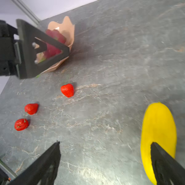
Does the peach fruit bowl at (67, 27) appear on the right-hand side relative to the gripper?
Nope.

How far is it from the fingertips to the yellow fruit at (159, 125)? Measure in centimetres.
11.7cm from the fingertips.

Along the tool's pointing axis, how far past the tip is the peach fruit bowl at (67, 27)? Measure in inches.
Looks like 15.9in.

